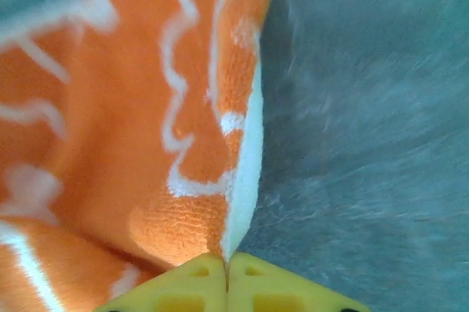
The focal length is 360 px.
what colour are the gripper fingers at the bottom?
bright yellow

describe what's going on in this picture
a gripper with two yellow fingers is at the edge of an orange terry-like cloth with wavy white lines on it. the cloth fills the left side, and a dark grey-green surface takes up the right. the image is a bit blurry.

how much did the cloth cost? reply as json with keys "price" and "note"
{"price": null, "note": "can't tell the price from a photo"}

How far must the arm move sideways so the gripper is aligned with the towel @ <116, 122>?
Compared with the fingertips, the towel @ <116, 122> sits off to the side by 5.9 cm to the left.

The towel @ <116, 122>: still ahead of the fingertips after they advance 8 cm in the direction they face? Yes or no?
Yes.

